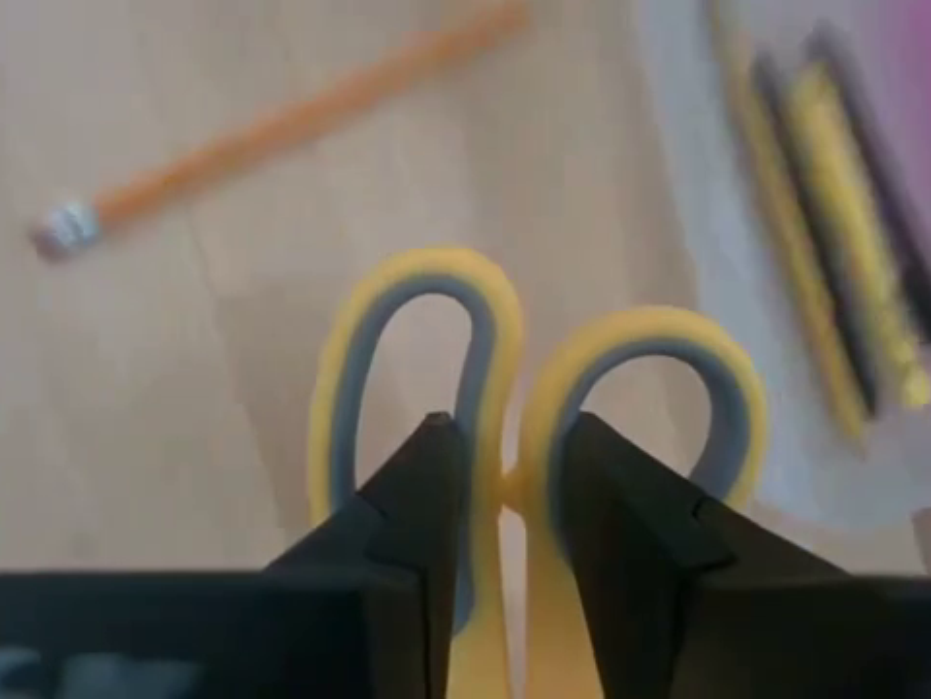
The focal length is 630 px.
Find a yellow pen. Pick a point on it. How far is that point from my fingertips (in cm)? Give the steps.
Where the fingertips would meet: pixel (501, 455), depth ≈ 10.9 cm
Yellow pen: pixel (834, 167), depth ≈ 24.6 cm
Forward = object depth - fingertip depth = 24.6 - 10.9 = 13.7 cm
Right of the fingertips ≈ 14.5 cm
Down from the fingertips ≈ -8.9 cm
Total distance = √(forward² + right² + down²) = √(13.7² + 14.5² + (-8.9)²) = 21.8 cm
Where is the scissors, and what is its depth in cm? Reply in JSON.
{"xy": [654, 331], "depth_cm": 9.4}
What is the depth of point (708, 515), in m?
0.071
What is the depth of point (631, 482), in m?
0.079
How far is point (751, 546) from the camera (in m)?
0.064
